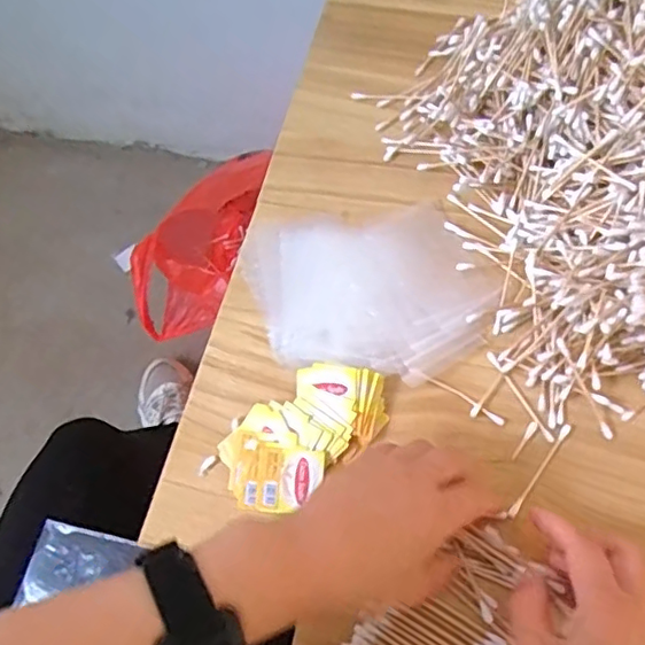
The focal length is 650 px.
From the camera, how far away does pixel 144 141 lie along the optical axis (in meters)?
1.267

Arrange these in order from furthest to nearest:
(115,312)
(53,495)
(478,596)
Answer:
(115,312)
(53,495)
(478,596)

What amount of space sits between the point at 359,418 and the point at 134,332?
0.736 m

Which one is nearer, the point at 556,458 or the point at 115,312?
the point at 556,458

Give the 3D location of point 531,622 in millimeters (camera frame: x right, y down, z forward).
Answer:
(107, 154, 334)

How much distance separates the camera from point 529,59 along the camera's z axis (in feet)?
1.579

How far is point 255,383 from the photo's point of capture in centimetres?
46.1

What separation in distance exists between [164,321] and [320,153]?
1.579 ft

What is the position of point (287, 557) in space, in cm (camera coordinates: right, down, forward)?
(-1.6, 10.7, 29.6)

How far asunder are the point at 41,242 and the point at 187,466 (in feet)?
3.093

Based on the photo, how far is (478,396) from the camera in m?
0.437

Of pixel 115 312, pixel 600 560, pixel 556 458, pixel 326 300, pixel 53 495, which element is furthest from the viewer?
pixel 115 312

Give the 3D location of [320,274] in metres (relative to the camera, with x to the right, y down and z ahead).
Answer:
(-0.001, -0.035, 0.474)

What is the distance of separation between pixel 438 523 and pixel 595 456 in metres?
0.146

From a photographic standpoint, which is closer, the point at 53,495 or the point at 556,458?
the point at 556,458

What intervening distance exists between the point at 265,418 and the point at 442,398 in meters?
0.119

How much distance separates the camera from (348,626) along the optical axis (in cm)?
38.5

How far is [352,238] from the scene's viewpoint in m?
0.493

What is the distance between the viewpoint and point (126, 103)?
1.206m

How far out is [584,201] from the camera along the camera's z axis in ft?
1.502

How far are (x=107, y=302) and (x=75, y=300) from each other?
3.20 inches

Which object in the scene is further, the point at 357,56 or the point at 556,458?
the point at 357,56

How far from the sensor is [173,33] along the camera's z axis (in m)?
1.189
